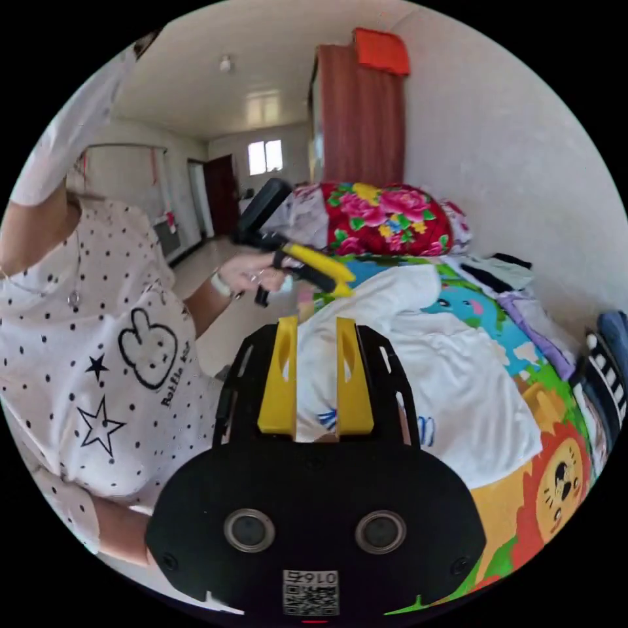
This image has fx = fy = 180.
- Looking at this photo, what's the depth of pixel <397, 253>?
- It's 0.773 m away.
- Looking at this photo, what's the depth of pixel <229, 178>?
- It's 3.075 m away.
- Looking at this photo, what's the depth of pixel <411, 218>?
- It's 0.768 m away.
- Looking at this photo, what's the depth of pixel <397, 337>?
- It's 0.384 m away.
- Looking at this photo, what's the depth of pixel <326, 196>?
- It's 0.836 m away.
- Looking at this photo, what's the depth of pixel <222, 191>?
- It's 3.256 m away.
